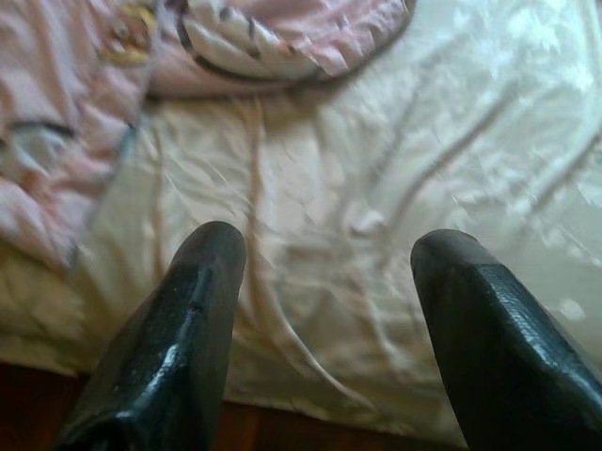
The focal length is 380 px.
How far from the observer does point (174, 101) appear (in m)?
0.416

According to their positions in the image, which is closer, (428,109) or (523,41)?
(428,109)

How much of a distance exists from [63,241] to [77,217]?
2.5 centimetres

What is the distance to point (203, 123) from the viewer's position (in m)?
0.409

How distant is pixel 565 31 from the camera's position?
1.908 ft

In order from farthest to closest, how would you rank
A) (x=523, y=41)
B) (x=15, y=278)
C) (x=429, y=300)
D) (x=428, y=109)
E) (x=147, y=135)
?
(x=523, y=41) → (x=428, y=109) → (x=147, y=135) → (x=15, y=278) → (x=429, y=300)

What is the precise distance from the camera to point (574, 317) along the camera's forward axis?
1.188ft

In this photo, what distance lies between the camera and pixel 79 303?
33.8 cm

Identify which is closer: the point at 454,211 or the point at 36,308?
the point at 36,308

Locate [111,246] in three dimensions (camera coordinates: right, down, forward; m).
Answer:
(-0.173, 0.018, 0.341)

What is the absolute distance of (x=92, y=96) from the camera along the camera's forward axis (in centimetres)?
36.5

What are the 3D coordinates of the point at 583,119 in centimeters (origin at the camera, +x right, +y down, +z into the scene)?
(36.3, -13.8, 49.0)

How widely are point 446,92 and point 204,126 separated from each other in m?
0.306

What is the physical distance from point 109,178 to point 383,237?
272 millimetres

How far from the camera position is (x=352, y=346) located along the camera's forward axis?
1.136ft

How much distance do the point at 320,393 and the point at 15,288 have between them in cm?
29.3

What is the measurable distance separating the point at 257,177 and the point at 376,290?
0.533 feet

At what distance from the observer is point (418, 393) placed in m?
0.357

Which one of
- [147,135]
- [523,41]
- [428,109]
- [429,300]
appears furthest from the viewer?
[523,41]

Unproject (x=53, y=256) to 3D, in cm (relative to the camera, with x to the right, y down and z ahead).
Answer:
(-21.4, 2.6, 32.3)

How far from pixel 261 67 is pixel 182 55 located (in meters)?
0.085

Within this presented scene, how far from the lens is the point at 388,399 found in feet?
1.189

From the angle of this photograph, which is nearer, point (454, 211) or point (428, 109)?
point (454, 211)
